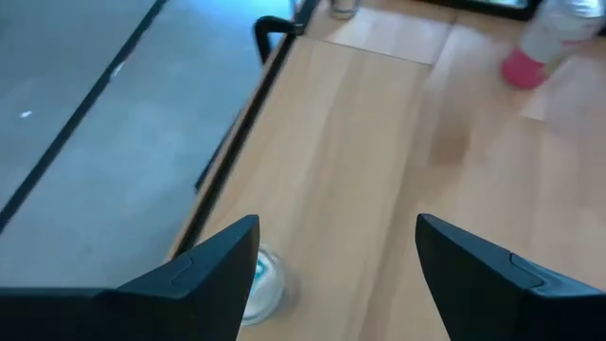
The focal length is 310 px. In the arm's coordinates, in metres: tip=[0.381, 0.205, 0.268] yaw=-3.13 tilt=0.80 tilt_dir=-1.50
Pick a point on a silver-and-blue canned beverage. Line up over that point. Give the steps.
Silver-and-blue canned beverage: pixel (268, 289)
Spot straight below the gripper: (330, 289)
Error right in the image ≈ -0.040 m
Error up in the image ≈ -0.012 m
Image right, in the arm's axes = (cos(yaw), sin(yaw)) = (cos(-3.13), sin(-3.13)) = (-1.000, -0.012)
Image up, in the arm's axes = (-sin(yaw), cos(yaw)) = (0.012, -1.000)
Move = error right × image right + error up × image up = -0.040 × (-1.000, -0.012) + (-0.012) × (0.012, -1.000) = (0.040, 0.012) m
New position = tip + move = (0.381, 0.205) + (0.040, 0.012) = (0.421, 0.217) m
Distance to move = √(0.040² + 0.012²) = 0.042 m
Lined up before the move (within 0.02 m)? 0.042 ≥ 0.02, so no
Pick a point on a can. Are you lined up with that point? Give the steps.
Can: pixel (566, 22)
Spot straight below the gripper: (330, 289)
Error right in the image ≈ 0.281 m
Error up in the image ≈ 0.280 m
Image right, in the arm's axes = (cos(yaw), sin(yaw)) = (cos(-3.13), sin(-3.13)) = (-1.000, -0.012)
Image up, in the arm's axes = (-sin(yaw), cos(yaw)) = (0.012, -1.000)
Move = error right × image right + error up × image up = 0.281 × (-1.000, -0.012) + 0.280 × (0.012, -1.000) = (-0.278, -0.283) m
New position = tip + move = (0.381, 0.205) + (-0.278, -0.283) = (0.103, -0.078) m
Distance to move = √((-0.278)² + (-0.283)²) = 0.397 m
Lined up (within 0.02 m)? 0.397 ≥ 0.02, so no
